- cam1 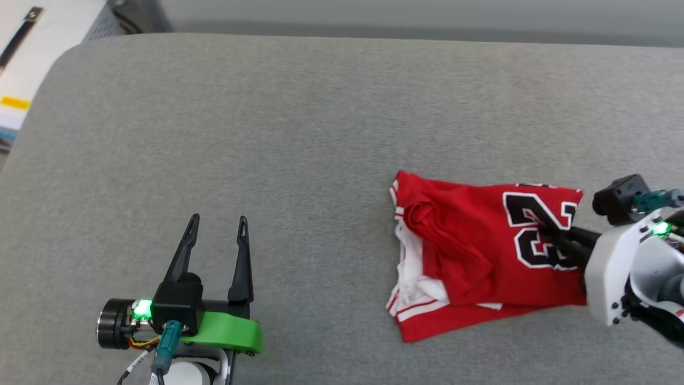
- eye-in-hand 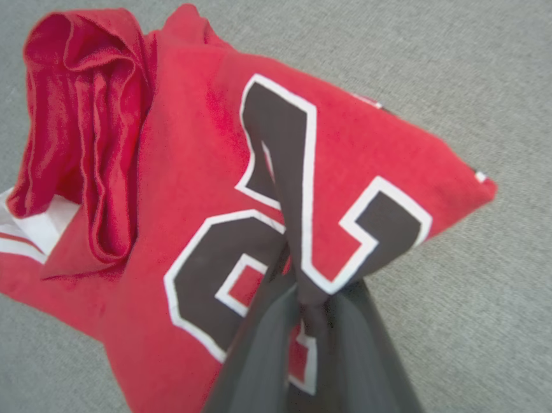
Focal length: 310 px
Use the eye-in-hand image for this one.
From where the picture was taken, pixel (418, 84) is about 17.5 centimeters away.
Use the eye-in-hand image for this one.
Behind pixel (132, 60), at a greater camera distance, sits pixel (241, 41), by 6.5 centimeters.
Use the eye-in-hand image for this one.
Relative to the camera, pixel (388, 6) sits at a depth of 19.5 centimeters.
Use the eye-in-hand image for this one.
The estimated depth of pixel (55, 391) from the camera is 17.7 centimeters.
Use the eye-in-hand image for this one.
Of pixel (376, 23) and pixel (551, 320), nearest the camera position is pixel (551, 320).
